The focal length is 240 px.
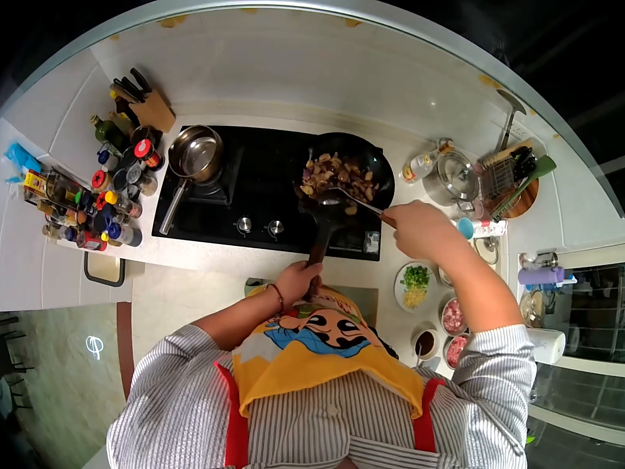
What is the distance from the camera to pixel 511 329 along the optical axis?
24.5 centimetres

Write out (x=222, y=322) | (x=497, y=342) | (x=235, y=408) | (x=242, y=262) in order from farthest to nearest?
(x=242, y=262)
(x=222, y=322)
(x=497, y=342)
(x=235, y=408)

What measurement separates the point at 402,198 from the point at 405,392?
31.28 inches

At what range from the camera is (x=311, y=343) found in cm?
29.7

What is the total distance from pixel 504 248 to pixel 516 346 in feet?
2.83

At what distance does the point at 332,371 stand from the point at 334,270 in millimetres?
628

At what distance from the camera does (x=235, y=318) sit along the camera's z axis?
391mm

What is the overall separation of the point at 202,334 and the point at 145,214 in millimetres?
590

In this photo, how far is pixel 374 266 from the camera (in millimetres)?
803

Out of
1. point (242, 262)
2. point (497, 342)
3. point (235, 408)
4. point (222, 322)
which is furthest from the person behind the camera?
point (242, 262)

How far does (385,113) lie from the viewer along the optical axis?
840 millimetres

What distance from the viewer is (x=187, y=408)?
0.18m

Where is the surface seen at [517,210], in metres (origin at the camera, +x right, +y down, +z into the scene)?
(0.826, -0.116, 0.716)

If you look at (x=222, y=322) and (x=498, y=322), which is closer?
(x=498, y=322)

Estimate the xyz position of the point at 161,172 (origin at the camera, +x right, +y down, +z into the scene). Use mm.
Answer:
(-551, -231, 734)

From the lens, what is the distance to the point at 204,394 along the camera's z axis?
7.73 inches

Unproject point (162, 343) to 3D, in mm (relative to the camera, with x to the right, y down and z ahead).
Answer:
(-254, 172, 314)

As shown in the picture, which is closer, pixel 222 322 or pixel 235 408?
pixel 235 408

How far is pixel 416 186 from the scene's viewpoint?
0.87m

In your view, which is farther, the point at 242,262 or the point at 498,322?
the point at 242,262

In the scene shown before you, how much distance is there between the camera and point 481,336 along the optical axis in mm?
279

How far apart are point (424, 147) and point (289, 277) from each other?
81.4 cm

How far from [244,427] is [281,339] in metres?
0.16
